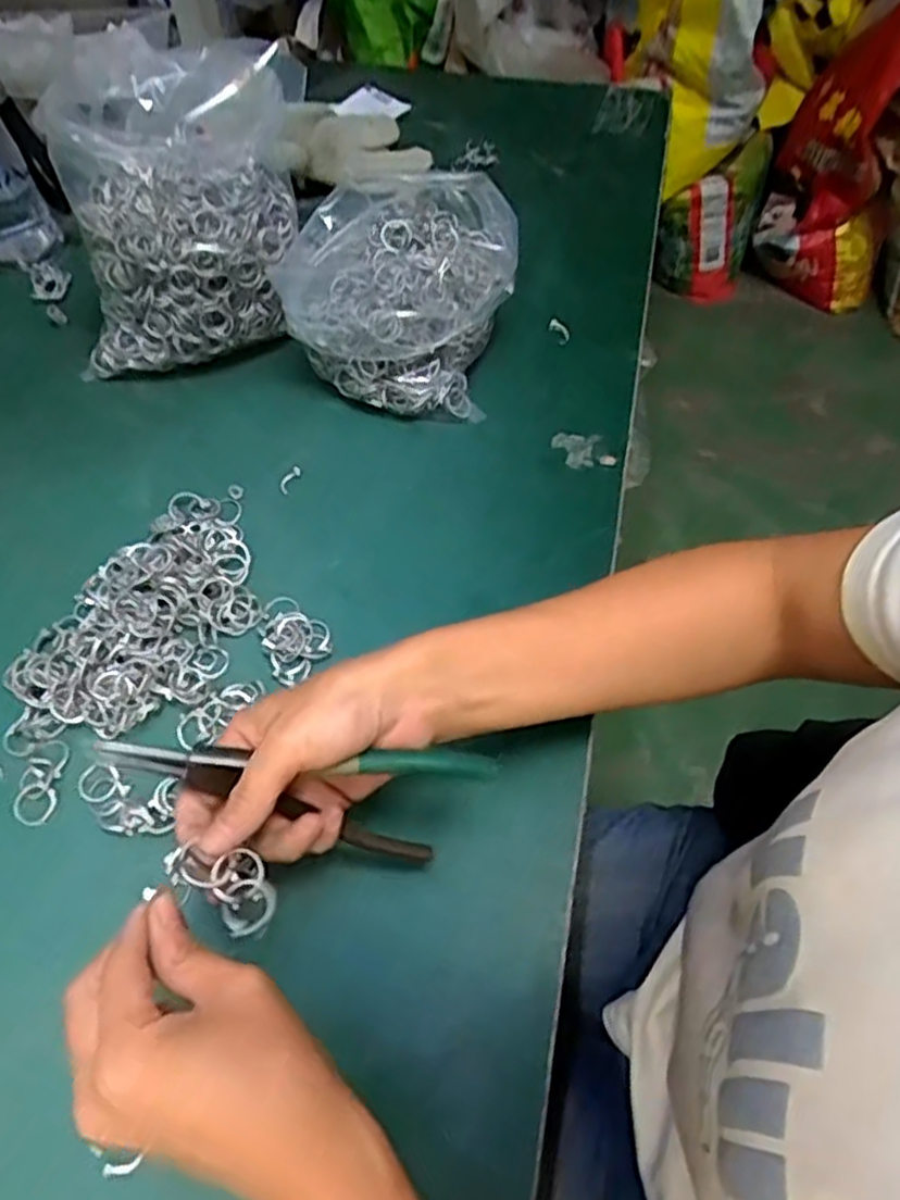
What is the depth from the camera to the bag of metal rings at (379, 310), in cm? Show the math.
Opposite edges: (406, 176), (406, 417)
Physical size parallel to the image plane: about 17.3 cm
Size in pixels = 417 - 176 = 241 px
Focal length: about 780 px
Depth = focal length * physical size / size in pixels = 780 * 17.3 / 241 = 56.0 cm
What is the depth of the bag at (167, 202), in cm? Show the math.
Opposite edges: (124, 25), (124, 376)
Physical size parallel to the image plane: about 25.0 cm
Size in pixels = 376 - 25 = 351 px
Depth = focal length * physical size / size in pixels = 780 * 25.0 / 351 = 55.6 cm
